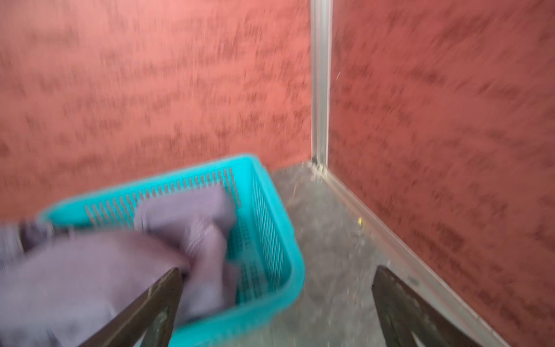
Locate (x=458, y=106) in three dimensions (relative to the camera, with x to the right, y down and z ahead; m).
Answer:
(0.213, -0.066, 0.225)

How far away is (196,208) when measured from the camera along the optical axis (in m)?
0.320

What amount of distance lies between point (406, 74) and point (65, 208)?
55.9cm

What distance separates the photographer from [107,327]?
0.205ft

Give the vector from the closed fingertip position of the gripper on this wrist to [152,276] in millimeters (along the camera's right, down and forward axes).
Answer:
(-99, 33, 68)

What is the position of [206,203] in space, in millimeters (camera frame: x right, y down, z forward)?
(-111, 54, 322)

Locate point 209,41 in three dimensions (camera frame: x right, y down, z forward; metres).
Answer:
(-0.124, -0.225, 0.372)

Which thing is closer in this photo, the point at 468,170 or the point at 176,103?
the point at 468,170

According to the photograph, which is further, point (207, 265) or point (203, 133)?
point (203, 133)

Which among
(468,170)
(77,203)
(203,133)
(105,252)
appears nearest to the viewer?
(105,252)

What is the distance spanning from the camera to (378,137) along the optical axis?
1.158ft

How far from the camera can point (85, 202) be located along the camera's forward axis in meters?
0.325

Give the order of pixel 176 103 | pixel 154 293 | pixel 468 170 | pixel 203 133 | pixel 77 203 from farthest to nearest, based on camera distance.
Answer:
pixel 203 133 > pixel 176 103 > pixel 77 203 > pixel 468 170 > pixel 154 293

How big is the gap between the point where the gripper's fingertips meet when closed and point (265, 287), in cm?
21.0

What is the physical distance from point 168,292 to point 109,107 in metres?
0.418

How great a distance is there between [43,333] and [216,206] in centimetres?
20.2

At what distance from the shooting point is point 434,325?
0.061 m

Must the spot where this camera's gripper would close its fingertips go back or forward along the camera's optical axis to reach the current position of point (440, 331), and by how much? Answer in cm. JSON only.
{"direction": "back", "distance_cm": 3.5}

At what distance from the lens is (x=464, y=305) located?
0.895 ft

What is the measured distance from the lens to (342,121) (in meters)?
0.444

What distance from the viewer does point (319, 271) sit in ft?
0.941

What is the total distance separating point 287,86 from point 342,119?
5.81 inches

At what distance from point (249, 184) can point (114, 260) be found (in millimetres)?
233

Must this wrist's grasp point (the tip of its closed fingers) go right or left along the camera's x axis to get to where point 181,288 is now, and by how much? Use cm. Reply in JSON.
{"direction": "left", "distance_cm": 4.5}

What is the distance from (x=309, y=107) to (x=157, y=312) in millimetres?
489

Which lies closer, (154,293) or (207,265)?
(154,293)

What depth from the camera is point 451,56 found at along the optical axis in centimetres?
21.9
